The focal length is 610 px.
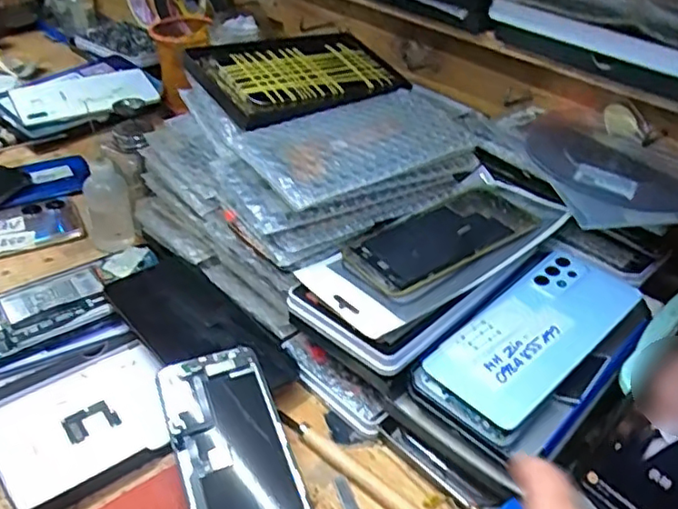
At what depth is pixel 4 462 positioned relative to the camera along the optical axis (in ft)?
1.273

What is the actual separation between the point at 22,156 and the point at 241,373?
0.421 m

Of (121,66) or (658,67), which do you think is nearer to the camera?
(658,67)

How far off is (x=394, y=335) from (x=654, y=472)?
16.7 cm

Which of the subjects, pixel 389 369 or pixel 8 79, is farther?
pixel 8 79

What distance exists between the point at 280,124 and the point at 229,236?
95 millimetres

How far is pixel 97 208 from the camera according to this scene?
0.521 metres

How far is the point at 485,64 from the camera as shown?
0.544m

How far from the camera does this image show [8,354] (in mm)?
434

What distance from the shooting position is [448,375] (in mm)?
388

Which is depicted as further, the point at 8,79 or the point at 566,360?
the point at 8,79

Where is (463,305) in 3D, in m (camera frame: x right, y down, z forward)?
(0.086, 0.035, 0.421)

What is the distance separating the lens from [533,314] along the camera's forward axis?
1.370 ft

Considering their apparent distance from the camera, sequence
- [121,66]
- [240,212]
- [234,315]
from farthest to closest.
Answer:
1. [121,66]
2. [234,315]
3. [240,212]

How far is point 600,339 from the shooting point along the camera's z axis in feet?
1.298

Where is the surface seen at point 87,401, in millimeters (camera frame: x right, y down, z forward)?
(-175, 102, 425)

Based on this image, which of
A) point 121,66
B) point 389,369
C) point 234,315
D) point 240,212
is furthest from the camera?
point 121,66

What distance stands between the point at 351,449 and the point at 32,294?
0.276 m

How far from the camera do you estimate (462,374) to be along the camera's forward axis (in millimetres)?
388

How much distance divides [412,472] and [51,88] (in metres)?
0.602

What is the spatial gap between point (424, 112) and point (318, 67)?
96mm

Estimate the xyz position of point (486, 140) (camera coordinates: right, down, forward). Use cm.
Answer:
(11.6, -9.0, 48.1)

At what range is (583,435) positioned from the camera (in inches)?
15.02
